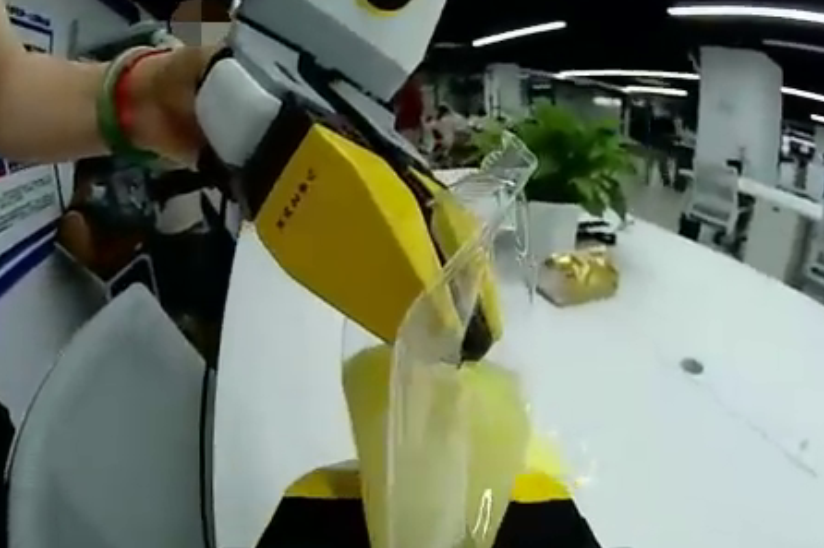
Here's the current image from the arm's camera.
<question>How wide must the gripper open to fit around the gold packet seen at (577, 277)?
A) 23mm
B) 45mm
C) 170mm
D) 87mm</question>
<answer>D) 87mm</answer>
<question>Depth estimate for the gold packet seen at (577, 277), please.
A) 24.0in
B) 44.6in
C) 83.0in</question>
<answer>A) 24.0in</answer>
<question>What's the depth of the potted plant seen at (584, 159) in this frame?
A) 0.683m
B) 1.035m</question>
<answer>A) 0.683m</answer>
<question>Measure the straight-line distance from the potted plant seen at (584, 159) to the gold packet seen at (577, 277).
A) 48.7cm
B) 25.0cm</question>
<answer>B) 25.0cm</answer>
